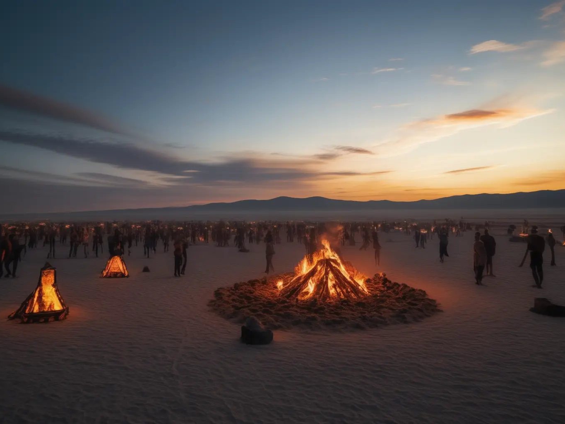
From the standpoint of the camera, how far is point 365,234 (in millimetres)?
31528

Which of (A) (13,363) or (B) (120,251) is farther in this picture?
(B) (120,251)

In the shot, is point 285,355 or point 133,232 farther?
point 133,232

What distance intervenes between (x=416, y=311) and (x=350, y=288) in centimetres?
262

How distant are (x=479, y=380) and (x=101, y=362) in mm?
7221

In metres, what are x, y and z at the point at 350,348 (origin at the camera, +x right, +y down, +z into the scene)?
(1.55, 3.10, 7.82)

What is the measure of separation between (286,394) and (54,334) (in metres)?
6.45

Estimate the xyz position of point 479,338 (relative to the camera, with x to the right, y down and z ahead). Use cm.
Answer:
(468, 303, 819)

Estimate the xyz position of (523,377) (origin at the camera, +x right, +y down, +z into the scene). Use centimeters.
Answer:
(439, 300, 626)

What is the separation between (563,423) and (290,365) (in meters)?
4.30

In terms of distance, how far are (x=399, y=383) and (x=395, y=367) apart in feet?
2.10

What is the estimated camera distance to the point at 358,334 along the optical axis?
8782 mm

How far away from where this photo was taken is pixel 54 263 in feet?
72.5

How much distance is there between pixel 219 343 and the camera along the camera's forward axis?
319 inches

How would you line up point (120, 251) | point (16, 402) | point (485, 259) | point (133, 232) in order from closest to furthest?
point (16, 402) → point (485, 259) → point (120, 251) → point (133, 232)

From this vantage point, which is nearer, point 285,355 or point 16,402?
point 16,402

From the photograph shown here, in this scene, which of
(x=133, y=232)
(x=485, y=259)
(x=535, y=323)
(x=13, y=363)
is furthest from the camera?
(x=133, y=232)

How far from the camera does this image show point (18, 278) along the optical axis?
16.2m

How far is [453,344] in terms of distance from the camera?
25.8 feet

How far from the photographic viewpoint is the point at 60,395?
5674 millimetres

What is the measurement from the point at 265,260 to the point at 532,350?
57.0 feet

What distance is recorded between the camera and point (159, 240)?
48.2 m

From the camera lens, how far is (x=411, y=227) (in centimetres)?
6323
